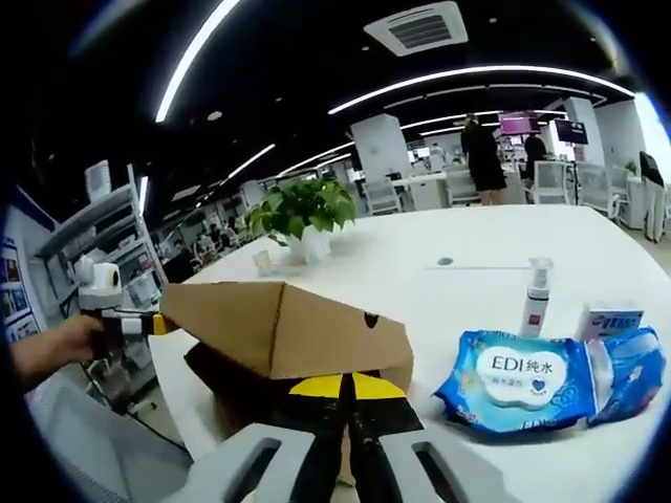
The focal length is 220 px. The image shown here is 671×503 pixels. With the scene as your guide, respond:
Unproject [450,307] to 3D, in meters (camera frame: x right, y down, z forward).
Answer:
(0.178, 0.065, 0.345)

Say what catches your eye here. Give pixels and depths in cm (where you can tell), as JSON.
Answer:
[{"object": "spray bottle", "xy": [536, 296], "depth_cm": 17.7}, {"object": "small carton", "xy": [611, 318]}]

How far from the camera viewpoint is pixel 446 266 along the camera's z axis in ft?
1.552

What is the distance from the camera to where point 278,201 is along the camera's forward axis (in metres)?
0.599

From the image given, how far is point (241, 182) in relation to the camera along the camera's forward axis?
5.466 meters

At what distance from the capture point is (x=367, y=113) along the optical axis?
177.76 inches

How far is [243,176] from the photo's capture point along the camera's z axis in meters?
5.423

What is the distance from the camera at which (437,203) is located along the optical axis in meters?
2.851

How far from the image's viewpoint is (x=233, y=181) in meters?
5.368

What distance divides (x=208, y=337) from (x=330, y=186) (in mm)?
676

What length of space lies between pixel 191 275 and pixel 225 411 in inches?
105.46

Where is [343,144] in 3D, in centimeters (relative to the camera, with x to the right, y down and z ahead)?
(-6.5, -333.9, 525.2)

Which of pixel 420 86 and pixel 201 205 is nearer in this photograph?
pixel 420 86

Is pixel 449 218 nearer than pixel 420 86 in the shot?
Yes

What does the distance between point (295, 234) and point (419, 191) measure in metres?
2.781

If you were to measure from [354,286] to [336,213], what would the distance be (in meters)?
0.302

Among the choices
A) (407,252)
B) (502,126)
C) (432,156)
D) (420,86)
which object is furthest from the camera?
(432,156)

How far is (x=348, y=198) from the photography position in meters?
0.748
